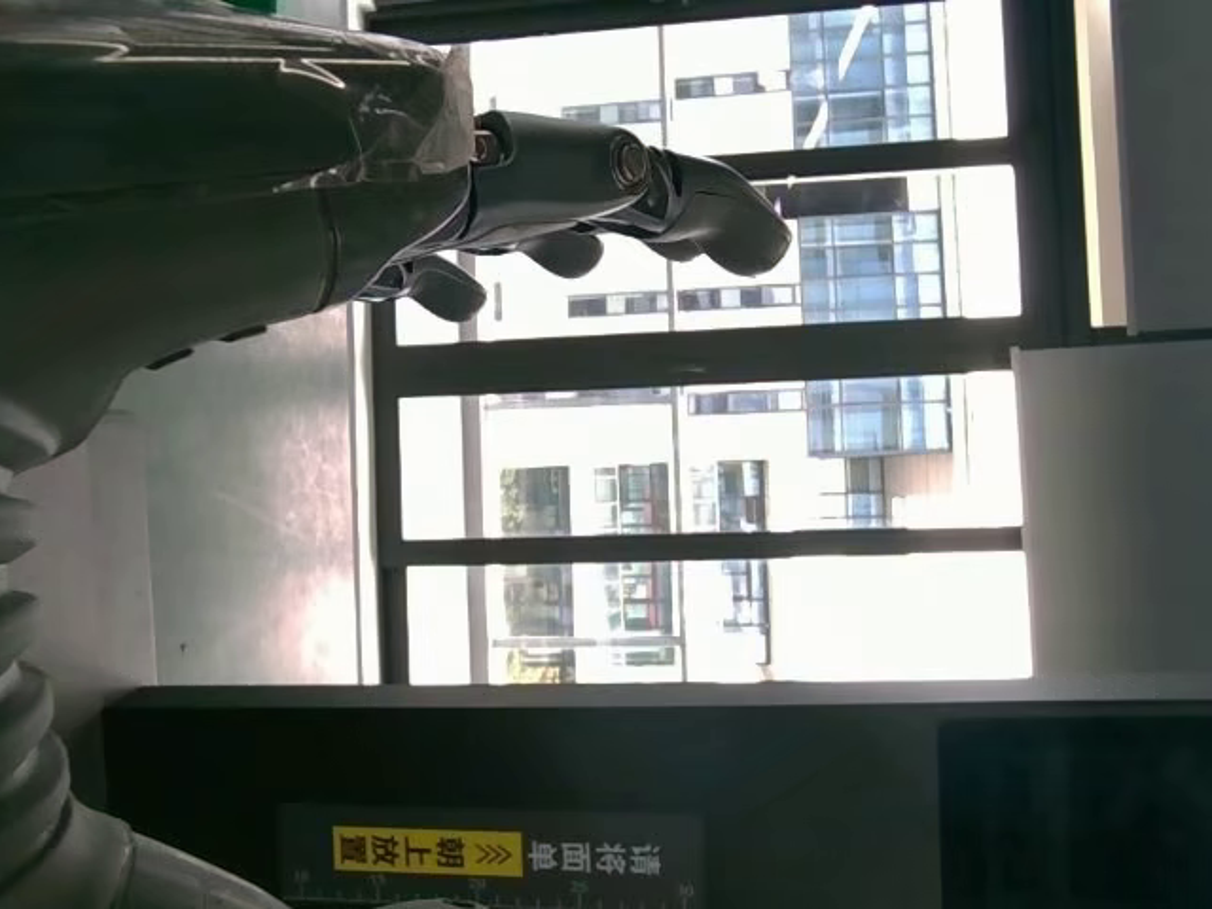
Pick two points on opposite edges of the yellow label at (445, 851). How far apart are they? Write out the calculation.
True size: about 8.6 cm
Edges: (331, 848), (522, 854)
Apparent size = sqrt((522 - 331)^2 + (854 - 848)^2) = 191 px
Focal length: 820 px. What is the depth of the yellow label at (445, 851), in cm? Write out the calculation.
Distance from the camera = focal length * true size / apparent size = 820 * 8.6 / 191 = 36.9 cm
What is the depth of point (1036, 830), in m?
0.324
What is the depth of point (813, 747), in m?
0.337
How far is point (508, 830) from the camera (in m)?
0.351
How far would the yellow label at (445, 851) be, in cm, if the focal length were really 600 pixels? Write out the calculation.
Distance from the camera = focal length * true size / apparent size = 600 * 8.6 / 191 = 27.0 cm
